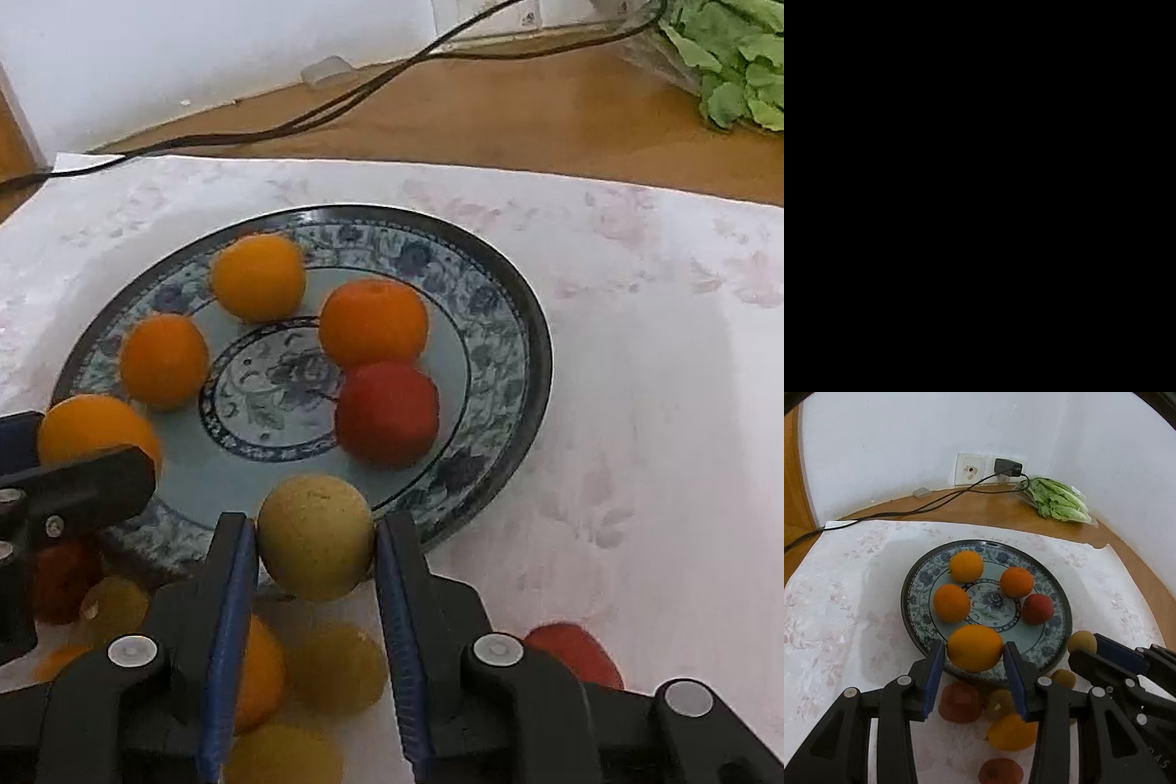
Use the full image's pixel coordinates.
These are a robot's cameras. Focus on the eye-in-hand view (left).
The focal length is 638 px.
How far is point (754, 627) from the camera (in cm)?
12.9
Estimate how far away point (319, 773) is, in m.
0.121
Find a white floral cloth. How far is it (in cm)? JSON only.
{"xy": [781, 449], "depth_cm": 16.1}
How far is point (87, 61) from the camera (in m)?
0.409
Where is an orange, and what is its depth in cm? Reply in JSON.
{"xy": [96, 435], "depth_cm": 16.5}
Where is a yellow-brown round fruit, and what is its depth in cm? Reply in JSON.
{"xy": [315, 537], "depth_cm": 11.2}
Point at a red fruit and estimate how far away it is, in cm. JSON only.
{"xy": [387, 414], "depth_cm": 17.5}
